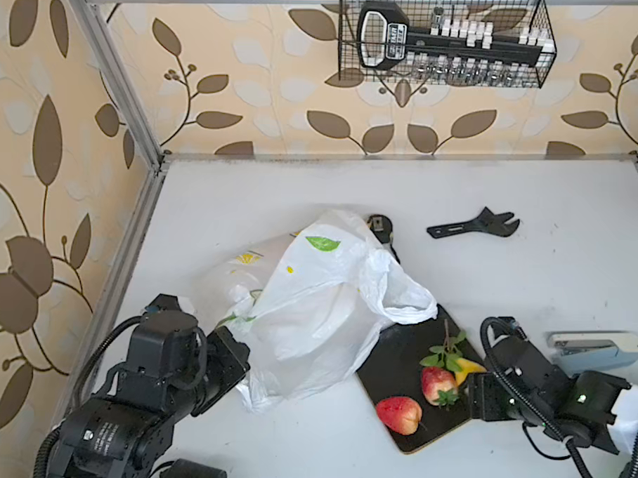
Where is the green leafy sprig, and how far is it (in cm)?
(447, 354), 85.8 cm
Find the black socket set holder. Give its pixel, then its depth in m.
(386, 36), 0.855 m
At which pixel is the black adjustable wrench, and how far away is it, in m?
(502, 224), 1.095 m
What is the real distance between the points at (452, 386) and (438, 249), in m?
0.315
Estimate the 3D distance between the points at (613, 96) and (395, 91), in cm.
47.8
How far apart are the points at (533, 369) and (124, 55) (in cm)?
97.4
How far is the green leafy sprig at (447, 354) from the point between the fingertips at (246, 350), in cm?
33.3
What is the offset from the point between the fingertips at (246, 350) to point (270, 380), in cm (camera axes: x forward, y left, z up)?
5.4, -2.4, -6.0
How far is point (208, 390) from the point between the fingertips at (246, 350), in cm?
13.6
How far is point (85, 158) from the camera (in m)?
0.995
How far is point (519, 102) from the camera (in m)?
1.143
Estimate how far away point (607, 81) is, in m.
1.102
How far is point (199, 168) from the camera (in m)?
1.227
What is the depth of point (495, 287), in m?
1.084
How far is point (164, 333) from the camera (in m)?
0.503
